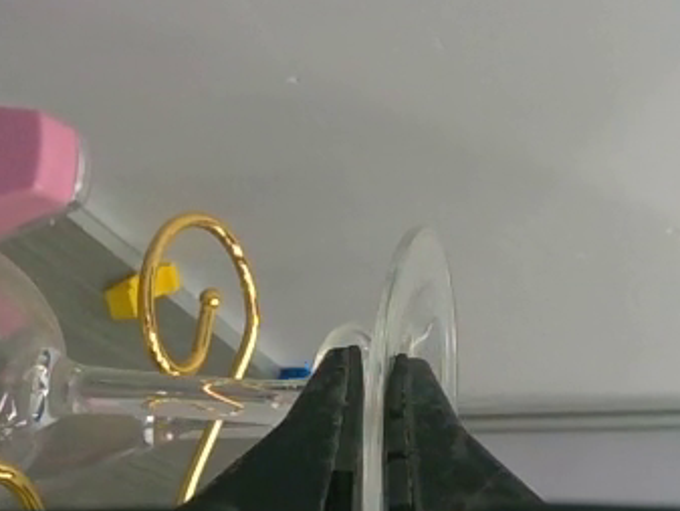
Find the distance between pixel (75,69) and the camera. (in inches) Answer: 22.7 in
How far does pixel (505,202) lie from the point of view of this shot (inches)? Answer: 26.9 in
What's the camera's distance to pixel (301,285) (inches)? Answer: 33.5 in
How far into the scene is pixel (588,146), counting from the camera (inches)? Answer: 23.8 in
